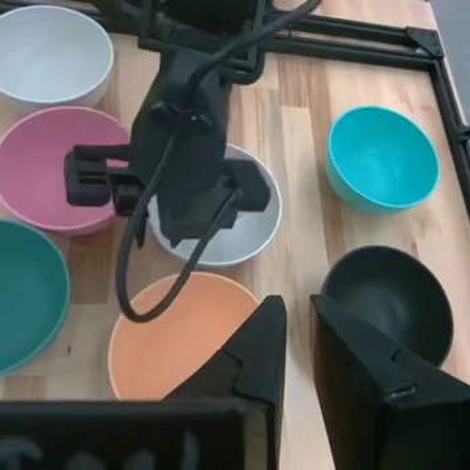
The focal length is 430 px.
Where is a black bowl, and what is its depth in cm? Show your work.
Position in the image: (385, 287)
Opposite edges: (340, 259), (452, 329)
Apparent span = √((452 − 340)² + (329 − 259)²) = 132 px
Actual span ≈ 14.3 cm
Distance from the camera = focal length × actual span / apparent span = 430 × 14.3 / 132 = 46.6 cm
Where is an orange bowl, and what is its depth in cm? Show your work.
Position in the image: (162, 350)
Opposite edges: (111, 384), (232, 280)
Apparent span = √((232 − 111)² + (384 − 280)²) = 160 px
Actual span ≈ 14.7 cm
Distance from the camera = focal length × actual span / apparent span = 430 × 14.7 / 160 = 39.5 cm
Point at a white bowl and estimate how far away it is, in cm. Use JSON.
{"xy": [46, 50], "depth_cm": 54.1}
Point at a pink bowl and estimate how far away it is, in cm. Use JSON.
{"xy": [28, 169], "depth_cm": 46.2}
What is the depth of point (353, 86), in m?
0.68
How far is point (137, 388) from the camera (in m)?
0.41
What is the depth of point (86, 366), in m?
0.43
